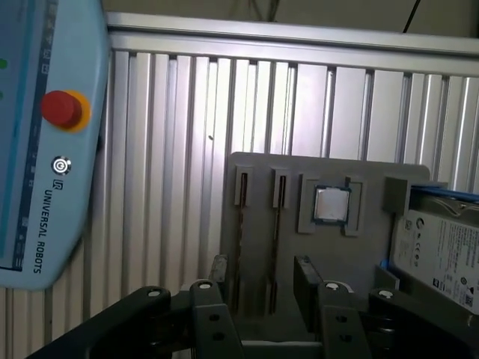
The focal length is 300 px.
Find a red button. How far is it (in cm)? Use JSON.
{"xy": [60, 108], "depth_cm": 24.0}
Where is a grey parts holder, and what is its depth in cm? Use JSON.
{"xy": [268, 228], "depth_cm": 29.8}
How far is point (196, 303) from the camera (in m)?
0.099
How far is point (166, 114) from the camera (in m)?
0.295
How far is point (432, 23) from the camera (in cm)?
29.5
